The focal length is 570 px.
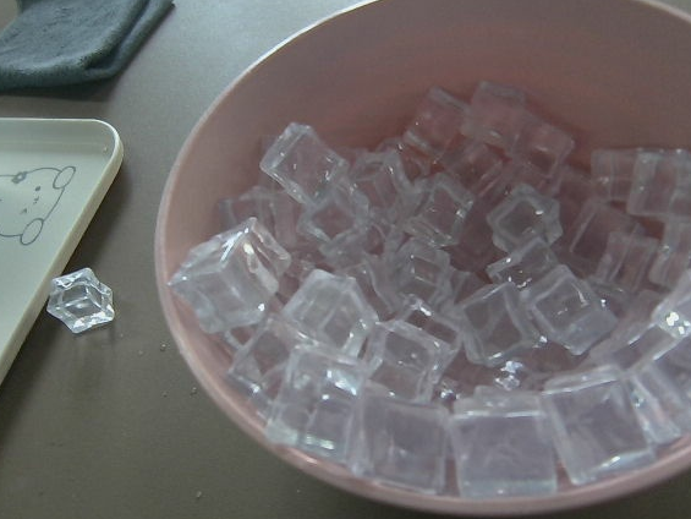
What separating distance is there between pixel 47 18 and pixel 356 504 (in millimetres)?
445

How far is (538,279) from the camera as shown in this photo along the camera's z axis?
206 mm

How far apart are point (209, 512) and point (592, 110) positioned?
0.23 metres

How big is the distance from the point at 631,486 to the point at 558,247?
0.12 m

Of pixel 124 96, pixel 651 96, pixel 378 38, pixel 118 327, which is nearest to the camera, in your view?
pixel 651 96

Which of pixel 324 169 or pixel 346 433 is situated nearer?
pixel 346 433

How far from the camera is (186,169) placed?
7.95 inches

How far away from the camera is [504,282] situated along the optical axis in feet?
0.69

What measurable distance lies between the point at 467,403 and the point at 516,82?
15.8 cm

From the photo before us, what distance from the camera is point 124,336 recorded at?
0.28 m

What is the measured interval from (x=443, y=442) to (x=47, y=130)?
1.138 feet

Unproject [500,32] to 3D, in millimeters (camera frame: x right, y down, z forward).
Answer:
(64, -94, 236)

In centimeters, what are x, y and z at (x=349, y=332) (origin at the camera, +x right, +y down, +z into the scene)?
(0.1, 2.4, 18.8)

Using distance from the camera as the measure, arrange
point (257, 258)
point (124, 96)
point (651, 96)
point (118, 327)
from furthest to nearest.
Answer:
point (124, 96)
point (118, 327)
point (651, 96)
point (257, 258)

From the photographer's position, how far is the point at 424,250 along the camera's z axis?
224mm

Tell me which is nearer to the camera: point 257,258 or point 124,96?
point 257,258

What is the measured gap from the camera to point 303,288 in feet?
0.63

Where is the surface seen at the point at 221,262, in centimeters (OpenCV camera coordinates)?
(-3.7, 0.1, 17.3)

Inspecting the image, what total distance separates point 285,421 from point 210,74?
306mm

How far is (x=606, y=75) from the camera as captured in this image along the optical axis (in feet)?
0.74

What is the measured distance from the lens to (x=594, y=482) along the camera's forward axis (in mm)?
121

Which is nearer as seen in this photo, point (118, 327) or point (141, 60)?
point (118, 327)

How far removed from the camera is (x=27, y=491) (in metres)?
0.25
